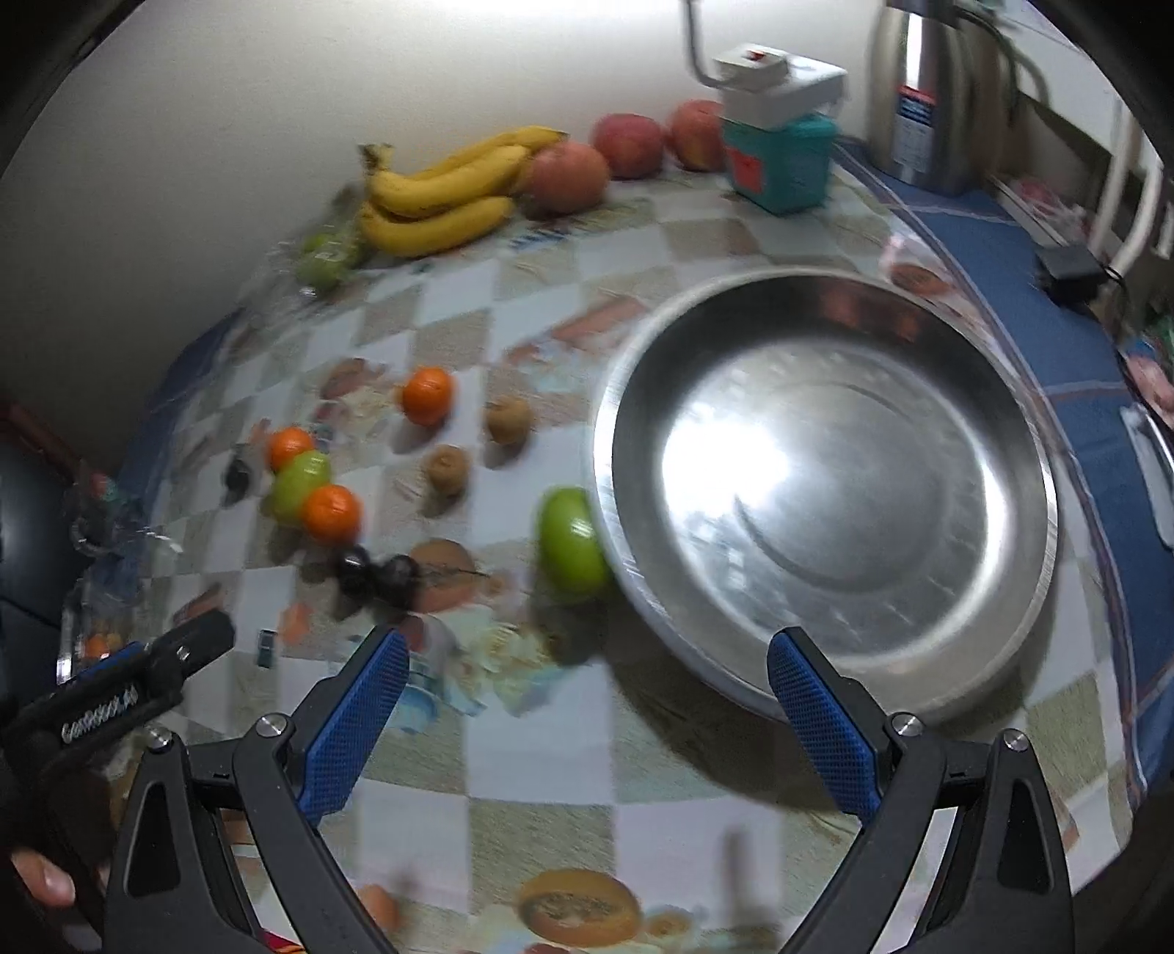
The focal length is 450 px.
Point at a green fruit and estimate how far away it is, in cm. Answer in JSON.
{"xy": [571, 544], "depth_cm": 17.3}
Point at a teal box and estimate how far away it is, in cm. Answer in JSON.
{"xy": [778, 158], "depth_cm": 23.7}
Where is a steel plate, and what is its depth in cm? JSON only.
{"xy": [830, 485], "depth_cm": 19.0}
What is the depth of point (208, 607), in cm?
25.4
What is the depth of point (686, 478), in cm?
20.8
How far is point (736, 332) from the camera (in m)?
0.226
